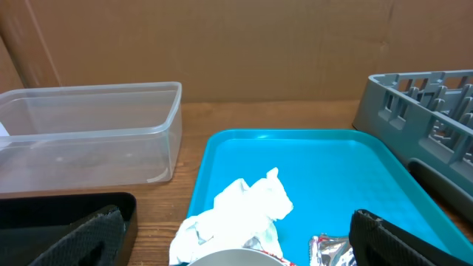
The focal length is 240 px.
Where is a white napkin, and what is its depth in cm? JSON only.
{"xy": [235, 225], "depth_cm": 23.9}
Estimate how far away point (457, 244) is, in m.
0.255
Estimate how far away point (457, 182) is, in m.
0.292
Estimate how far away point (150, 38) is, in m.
0.562
